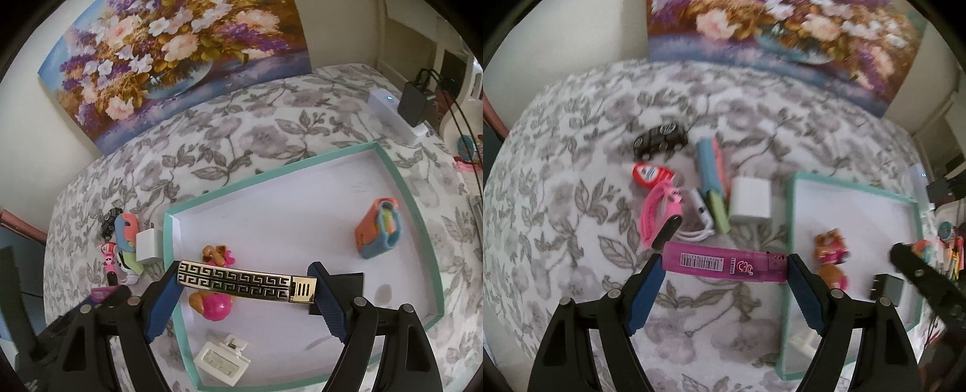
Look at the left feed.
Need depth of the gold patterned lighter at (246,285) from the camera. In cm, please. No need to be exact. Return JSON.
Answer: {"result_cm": 9}
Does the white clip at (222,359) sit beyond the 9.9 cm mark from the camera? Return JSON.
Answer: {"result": true}
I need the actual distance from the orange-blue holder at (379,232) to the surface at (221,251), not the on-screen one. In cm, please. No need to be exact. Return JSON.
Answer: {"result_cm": 16}
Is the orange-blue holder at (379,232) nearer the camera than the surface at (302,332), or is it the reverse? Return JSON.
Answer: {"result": "orange-blue holder at (379,232)"}
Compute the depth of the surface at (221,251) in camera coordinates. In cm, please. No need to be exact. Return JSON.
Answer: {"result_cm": 20}
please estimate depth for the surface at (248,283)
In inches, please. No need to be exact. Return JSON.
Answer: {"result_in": 4}
